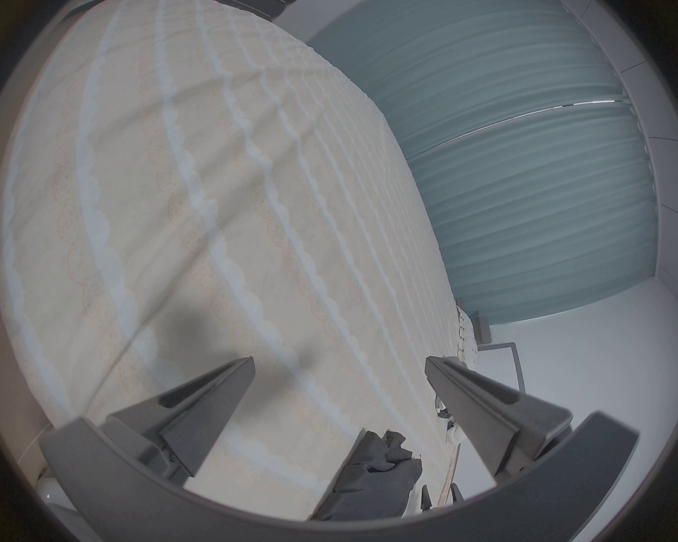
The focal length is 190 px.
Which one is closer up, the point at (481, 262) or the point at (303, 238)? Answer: point at (303, 238)
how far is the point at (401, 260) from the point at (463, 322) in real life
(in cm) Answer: 115.7
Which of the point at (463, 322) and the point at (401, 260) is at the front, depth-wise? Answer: point at (401, 260)
